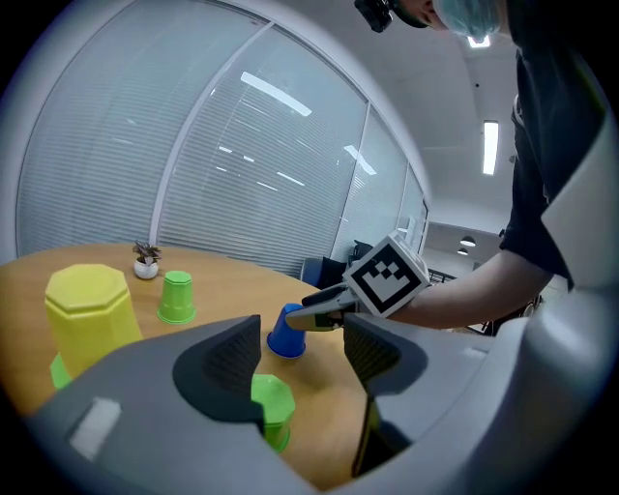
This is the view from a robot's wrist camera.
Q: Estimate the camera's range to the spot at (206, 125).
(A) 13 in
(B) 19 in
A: B
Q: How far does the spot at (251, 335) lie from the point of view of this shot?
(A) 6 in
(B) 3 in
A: B
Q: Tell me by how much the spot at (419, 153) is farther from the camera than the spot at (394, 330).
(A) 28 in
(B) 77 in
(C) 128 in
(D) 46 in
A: B
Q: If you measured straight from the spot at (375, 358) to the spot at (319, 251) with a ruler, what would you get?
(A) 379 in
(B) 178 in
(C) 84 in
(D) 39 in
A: D
